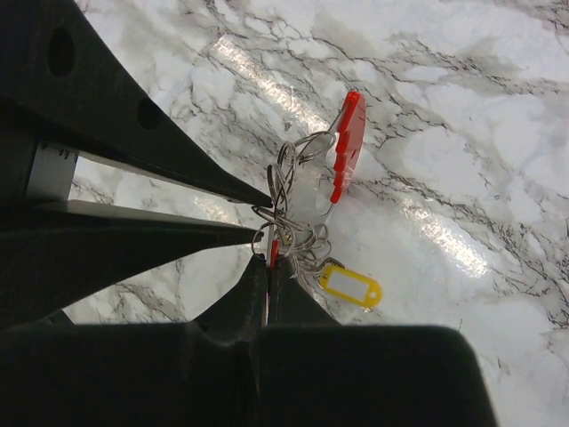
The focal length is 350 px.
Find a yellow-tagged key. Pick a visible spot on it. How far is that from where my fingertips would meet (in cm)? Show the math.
Where the fingertips would meet: at (272, 261), depth: about 14.9 cm
Yellow-tagged key: at (356, 288), depth: about 27.5 cm
Ahead = object depth - fingertip depth = 27.5 - 14.9 = 12.6 cm
Right of the fingertips: about 6.1 cm
Down from the fingertips: about 3.8 cm
Straight-line distance = sqrt(ahead^2 + right^2 + down^2) = sqrt(12.6^2 + 6.1^2 + 3.8^2) = 14.5 cm
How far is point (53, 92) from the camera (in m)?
0.06
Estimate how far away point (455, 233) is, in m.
0.26
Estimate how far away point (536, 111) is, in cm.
24.3
